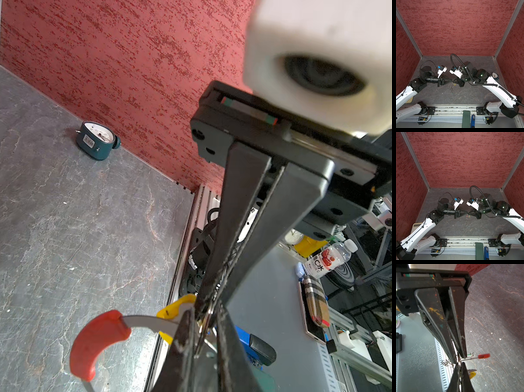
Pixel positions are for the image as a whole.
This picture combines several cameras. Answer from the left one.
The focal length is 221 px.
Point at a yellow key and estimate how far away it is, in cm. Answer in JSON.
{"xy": [176, 307], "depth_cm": 14.2}
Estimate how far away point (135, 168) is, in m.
0.66
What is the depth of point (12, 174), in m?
0.43
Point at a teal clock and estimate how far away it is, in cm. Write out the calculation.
Pixel: (98, 139)
Edge pixels: (84, 152), (107, 127)
Size in pixels = sqrt((107 - 84)^2 + (152 - 127)^2) = 34 px
Actual size: about 8.8 cm
Depth = focal length * actual size / size in pixels = 221 * 8.8 / 34 = 57.2 cm
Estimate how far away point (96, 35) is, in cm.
60.2
